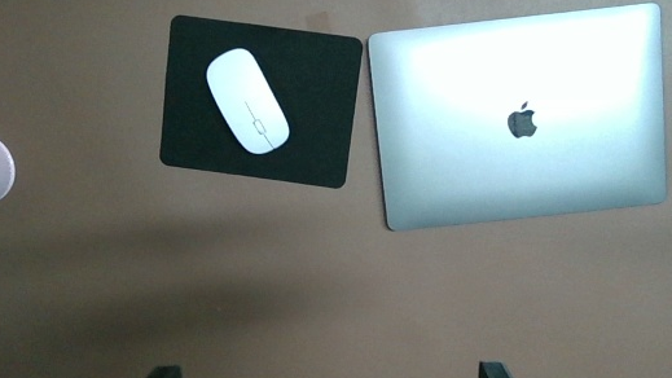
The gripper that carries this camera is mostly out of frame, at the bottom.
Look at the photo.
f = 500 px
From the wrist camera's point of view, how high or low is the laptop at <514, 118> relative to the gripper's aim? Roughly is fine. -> up 10 cm
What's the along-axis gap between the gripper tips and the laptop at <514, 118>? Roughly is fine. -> 38 cm
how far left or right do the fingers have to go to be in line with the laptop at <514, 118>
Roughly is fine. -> right 17 cm
